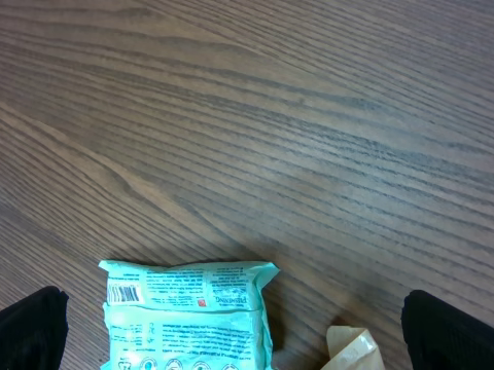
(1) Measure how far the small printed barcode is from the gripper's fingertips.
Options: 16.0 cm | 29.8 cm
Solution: 16.0 cm
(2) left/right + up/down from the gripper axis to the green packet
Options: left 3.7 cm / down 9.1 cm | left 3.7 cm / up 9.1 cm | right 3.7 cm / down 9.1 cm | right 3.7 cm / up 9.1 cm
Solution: left 3.7 cm / down 9.1 cm
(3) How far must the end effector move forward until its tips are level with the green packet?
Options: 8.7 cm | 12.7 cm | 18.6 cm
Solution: 8.7 cm
